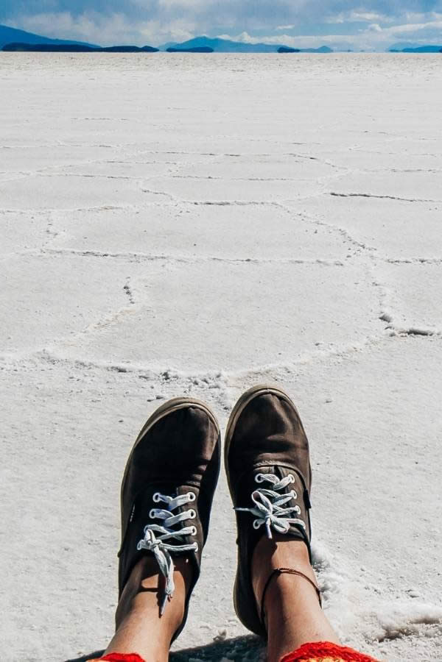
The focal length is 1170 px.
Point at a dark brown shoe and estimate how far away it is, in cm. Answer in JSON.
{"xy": [264, 482], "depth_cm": 120.9}
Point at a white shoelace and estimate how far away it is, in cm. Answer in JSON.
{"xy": [169, 535], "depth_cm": 112.8}
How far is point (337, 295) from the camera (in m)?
1.80
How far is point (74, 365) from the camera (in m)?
1.52
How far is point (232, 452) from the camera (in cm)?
125.9
